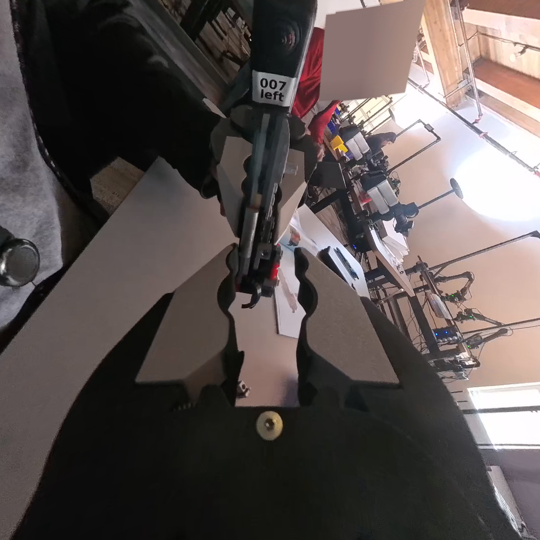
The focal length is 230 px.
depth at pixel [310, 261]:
5 inches
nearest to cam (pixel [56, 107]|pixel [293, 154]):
pixel [293, 154]
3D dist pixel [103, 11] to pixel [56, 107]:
5 inches
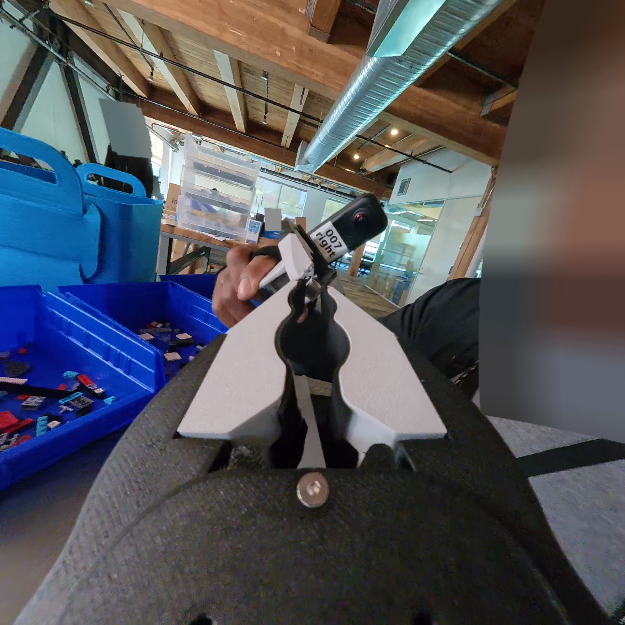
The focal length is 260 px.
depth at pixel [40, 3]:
149 inches
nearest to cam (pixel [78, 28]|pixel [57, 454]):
pixel [57, 454]
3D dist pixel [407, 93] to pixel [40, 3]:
214 inches
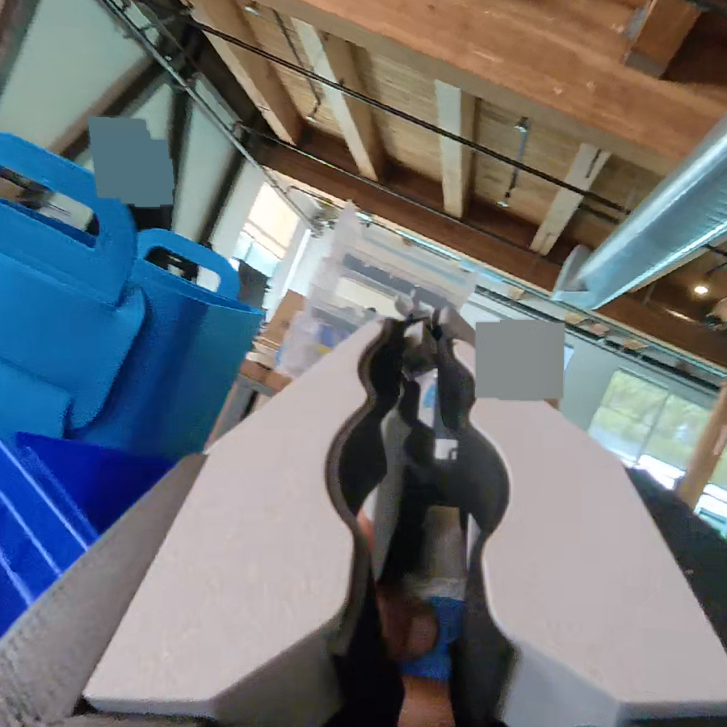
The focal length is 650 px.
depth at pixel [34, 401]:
24 inches
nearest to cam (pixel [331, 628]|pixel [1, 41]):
pixel [331, 628]
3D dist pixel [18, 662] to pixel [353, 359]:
3 inches
